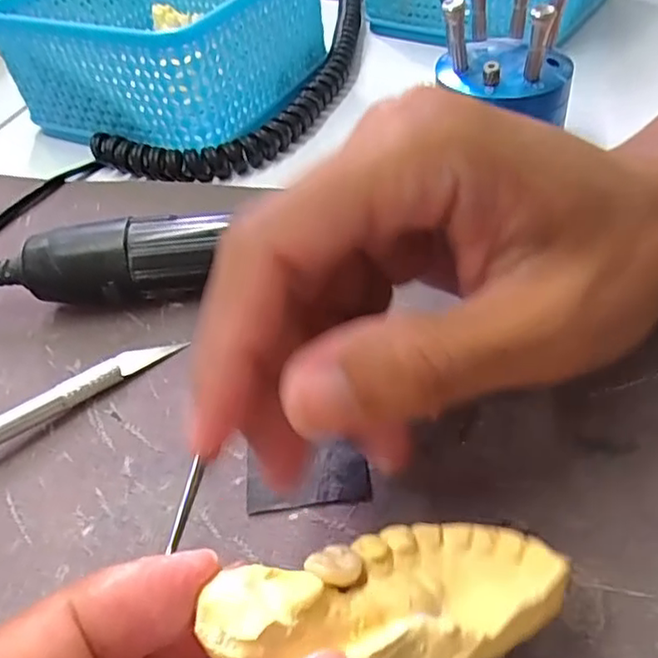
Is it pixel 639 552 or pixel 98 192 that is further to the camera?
pixel 98 192

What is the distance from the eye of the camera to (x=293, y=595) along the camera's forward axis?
110 millimetres

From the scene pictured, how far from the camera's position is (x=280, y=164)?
12.02 inches

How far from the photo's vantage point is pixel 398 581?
122mm

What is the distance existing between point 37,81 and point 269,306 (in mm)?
265

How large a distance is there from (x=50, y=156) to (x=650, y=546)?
33.9 cm

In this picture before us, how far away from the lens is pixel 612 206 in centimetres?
13.7

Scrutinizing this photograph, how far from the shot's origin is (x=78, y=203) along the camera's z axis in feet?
0.95

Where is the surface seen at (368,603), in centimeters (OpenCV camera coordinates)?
(0.7, 5.0, 11.6)

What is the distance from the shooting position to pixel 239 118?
308 mm

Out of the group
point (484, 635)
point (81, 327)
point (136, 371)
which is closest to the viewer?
point (484, 635)

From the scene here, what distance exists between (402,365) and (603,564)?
78mm

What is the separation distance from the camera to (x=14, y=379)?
217 mm

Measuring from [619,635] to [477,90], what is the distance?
0.680 ft

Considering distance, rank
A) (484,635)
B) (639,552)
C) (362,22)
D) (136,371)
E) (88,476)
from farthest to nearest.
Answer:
(362,22)
(136,371)
(88,476)
(639,552)
(484,635)

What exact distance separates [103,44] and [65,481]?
0.20 meters

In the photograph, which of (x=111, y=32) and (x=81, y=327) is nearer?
(x=81, y=327)

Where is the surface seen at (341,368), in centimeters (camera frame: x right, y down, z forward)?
(0.3, 0.8, 12.3)

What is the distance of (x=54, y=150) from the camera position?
349 millimetres

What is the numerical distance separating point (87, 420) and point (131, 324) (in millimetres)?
42

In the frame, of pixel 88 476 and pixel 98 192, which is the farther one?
pixel 98 192

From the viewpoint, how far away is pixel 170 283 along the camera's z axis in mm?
225

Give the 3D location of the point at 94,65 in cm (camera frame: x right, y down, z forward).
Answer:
(-10.8, -12.2, 29.3)
